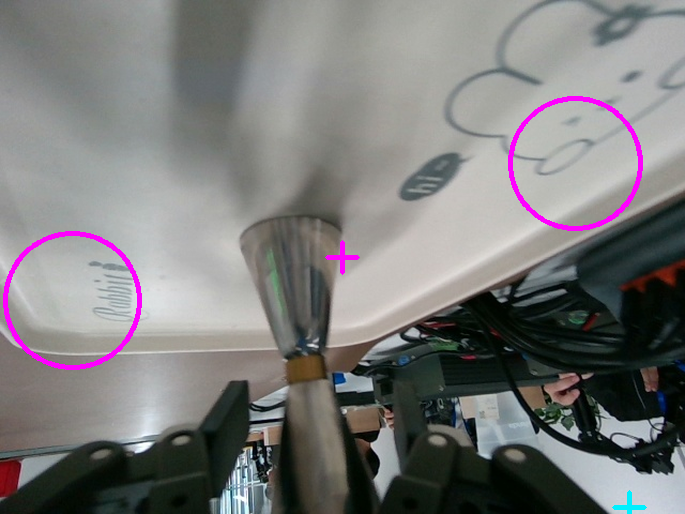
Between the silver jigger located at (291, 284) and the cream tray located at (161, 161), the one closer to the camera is the cream tray.
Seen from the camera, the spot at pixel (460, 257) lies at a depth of 0.213 metres.
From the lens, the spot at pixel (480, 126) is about 0.119 metres away.
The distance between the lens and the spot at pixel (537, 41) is 0.093 metres.
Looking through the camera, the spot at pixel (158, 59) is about 0.084 metres away.
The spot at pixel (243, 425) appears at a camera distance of 0.154 metres.
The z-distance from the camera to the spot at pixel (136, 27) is 0.077 metres.
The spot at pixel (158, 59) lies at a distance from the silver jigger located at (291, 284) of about 0.083 metres.
